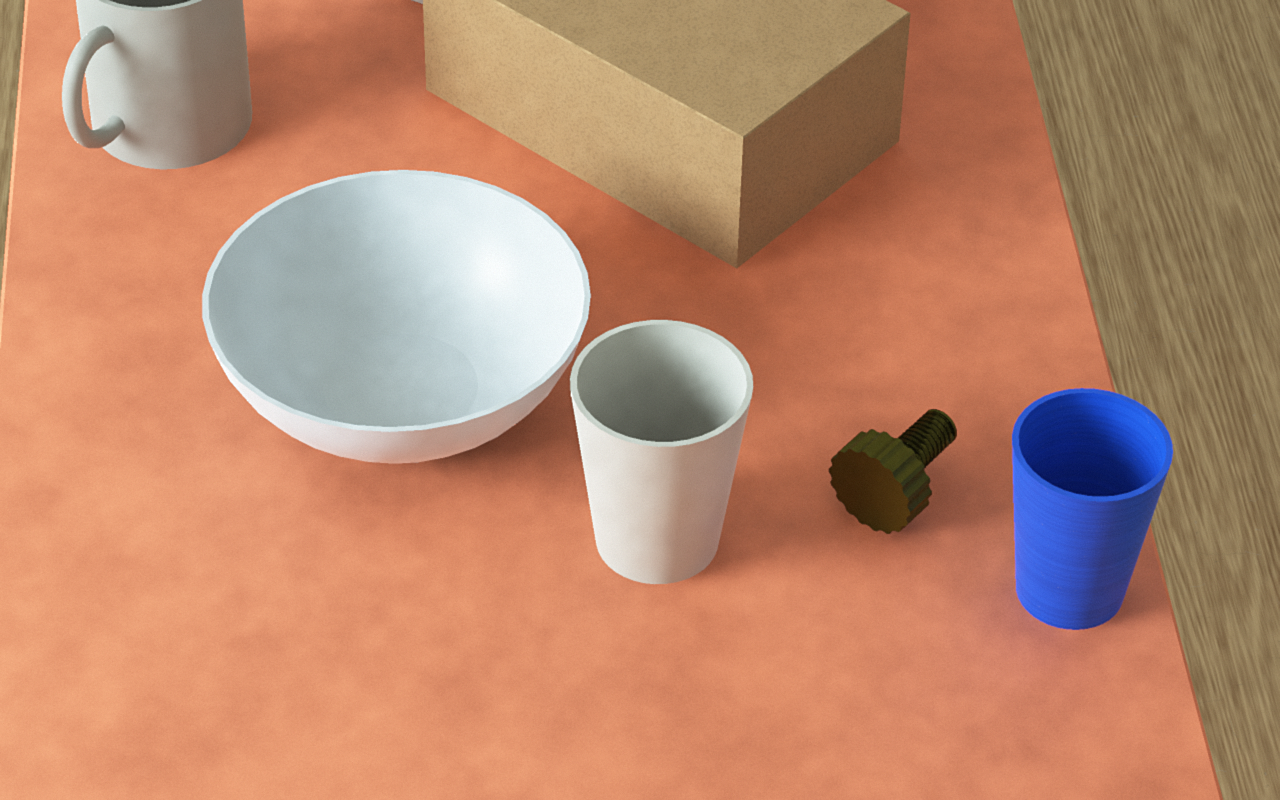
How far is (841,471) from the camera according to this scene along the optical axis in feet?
5.215

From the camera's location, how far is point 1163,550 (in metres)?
2.739

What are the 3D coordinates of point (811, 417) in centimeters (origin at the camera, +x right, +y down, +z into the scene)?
(8.5, 0.9, 165.4)

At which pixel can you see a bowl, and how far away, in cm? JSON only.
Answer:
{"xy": [396, 313], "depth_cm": 169.4}

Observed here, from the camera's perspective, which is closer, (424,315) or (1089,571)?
(1089,571)

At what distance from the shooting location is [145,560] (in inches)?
62.12

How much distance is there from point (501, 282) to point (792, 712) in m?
0.296

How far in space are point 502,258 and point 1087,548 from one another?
0.352 meters

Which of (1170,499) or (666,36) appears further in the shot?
(1170,499)

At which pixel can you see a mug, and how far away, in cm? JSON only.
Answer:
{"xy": [160, 80], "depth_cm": 174.0}

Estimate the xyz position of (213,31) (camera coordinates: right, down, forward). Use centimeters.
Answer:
(-22.1, -19.1, 173.4)

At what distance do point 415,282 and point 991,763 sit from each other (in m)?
0.404

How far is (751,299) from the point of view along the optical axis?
5.628ft

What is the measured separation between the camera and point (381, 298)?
5.560ft

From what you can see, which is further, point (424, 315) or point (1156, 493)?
point (424, 315)

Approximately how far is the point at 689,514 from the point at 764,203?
24.5 cm

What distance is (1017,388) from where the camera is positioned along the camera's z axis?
1671 mm

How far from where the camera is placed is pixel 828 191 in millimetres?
1770

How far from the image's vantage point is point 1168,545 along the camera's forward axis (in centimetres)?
274.3
